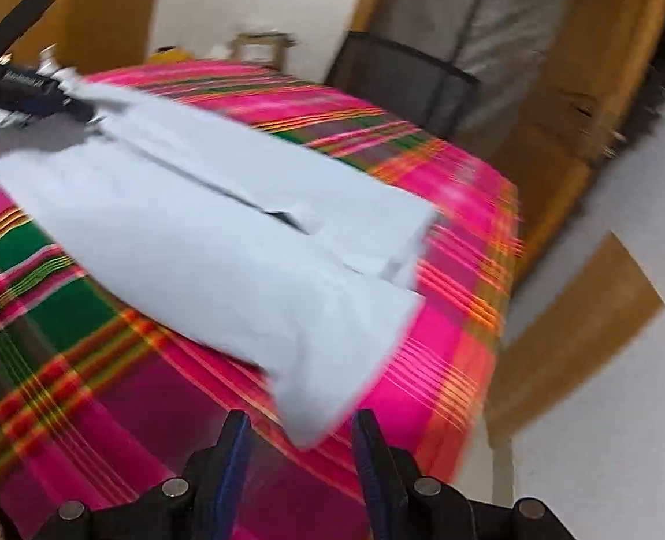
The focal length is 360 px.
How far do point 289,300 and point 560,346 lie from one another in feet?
3.301

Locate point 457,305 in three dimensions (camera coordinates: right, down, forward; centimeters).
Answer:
(9.1, 2.3, 24.6)

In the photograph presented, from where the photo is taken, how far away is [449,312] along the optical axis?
23.5cm

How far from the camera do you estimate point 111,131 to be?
284mm

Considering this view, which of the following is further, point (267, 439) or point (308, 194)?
point (308, 194)

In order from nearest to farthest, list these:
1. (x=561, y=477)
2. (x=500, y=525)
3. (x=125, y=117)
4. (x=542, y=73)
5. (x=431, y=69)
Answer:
(x=500, y=525) → (x=125, y=117) → (x=561, y=477) → (x=431, y=69) → (x=542, y=73)

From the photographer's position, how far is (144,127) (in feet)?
1.020

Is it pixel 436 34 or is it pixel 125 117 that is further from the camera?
pixel 436 34

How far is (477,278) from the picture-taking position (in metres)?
0.285

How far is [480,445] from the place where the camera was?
3.305 feet

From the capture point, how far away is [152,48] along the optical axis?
53.25 inches

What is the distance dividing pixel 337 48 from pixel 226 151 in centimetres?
127.3

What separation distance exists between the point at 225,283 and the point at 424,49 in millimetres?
1726

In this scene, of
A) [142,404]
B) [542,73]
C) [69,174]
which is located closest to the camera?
[142,404]

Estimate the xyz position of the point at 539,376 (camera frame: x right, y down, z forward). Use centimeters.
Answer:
(65.0, 30.1, 92.6)

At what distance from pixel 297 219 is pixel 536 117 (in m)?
1.290

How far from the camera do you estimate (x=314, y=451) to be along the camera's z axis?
144mm

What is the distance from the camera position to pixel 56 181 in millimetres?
215

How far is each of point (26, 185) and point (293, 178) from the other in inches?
9.27

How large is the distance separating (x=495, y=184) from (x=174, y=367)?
0.577m

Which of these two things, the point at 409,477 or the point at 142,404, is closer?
the point at 409,477

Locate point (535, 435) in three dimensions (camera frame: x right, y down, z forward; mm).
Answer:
(612, 454, 836)

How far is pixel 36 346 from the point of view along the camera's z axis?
132 millimetres
